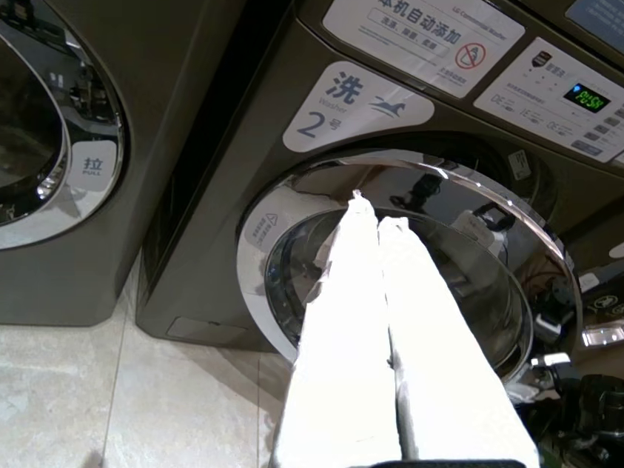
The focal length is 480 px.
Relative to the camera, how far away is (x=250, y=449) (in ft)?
3.85

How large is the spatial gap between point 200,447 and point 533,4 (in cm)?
108.7

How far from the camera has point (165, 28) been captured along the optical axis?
1.728ft

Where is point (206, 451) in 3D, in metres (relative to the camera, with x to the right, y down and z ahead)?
(-0.248, 0.511, 1.126)

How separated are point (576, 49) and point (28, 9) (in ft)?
1.95

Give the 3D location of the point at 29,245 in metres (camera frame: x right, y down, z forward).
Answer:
(-0.467, 0.019, 0.814)

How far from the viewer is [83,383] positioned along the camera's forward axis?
43.50 inches

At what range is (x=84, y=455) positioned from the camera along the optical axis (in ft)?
3.34

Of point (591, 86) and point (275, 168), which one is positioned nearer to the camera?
point (591, 86)

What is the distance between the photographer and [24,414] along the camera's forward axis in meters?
1.02

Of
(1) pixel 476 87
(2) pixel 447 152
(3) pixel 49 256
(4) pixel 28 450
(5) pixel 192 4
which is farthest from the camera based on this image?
(4) pixel 28 450

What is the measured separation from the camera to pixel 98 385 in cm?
111.5

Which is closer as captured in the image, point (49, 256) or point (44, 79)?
point (44, 79)

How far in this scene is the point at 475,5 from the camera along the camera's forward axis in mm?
512

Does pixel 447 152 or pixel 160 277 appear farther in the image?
pixel 160 277

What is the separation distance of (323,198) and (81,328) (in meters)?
0.77

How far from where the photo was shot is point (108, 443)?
105.1 centimetres

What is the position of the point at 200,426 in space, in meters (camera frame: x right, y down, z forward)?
(-0.269, 0.462, 1.154)

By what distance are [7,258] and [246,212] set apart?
42.4 centimetres

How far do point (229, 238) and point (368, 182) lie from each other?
283mm

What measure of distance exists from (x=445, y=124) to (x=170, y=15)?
1.187 feet

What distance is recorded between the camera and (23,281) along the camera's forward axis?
899 mm

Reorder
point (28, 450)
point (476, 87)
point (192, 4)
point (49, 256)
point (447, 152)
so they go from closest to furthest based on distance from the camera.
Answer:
1. point (192, 4)
2. point (476, 87)
3. point (447, 152)
4. point (49, 256)
5. point (28, 450)
